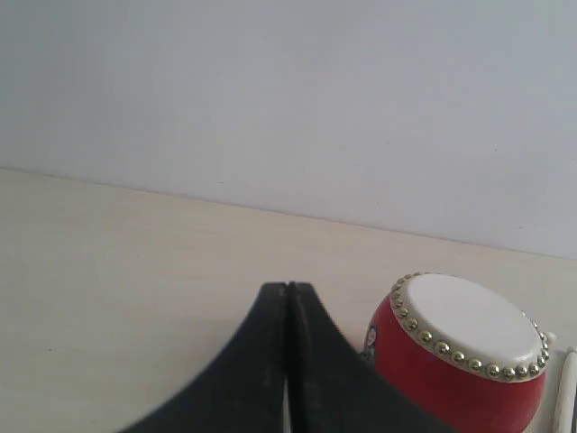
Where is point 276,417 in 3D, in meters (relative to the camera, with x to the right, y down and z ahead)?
(-0.001, 0.030, 0.062)

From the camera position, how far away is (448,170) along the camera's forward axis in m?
0.679

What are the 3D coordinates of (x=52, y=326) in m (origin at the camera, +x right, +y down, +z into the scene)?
(-0.212, 0.117, 0.406)

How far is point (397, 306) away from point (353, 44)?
36.5 centimetres

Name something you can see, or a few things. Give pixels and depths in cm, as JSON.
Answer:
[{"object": "drum", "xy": [460, 355], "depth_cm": 31.9}]

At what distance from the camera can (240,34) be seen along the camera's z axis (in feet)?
1.882

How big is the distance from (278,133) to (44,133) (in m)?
0.324

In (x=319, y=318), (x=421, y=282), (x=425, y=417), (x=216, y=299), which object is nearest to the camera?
(x=425, y=417)

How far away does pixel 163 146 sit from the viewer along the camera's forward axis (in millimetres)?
638

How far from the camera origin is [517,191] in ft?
2.300

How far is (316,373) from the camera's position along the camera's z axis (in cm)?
7.5

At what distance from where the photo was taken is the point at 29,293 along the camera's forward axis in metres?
0.440

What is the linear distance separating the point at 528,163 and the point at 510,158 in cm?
3.2

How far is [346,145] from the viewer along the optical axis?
2.136 feet

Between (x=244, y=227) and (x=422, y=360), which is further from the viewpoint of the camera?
(x=244, y=227)

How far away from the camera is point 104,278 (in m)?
0.482

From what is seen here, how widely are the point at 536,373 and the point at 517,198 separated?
44.1cm

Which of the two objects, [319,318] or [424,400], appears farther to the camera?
[424,400]
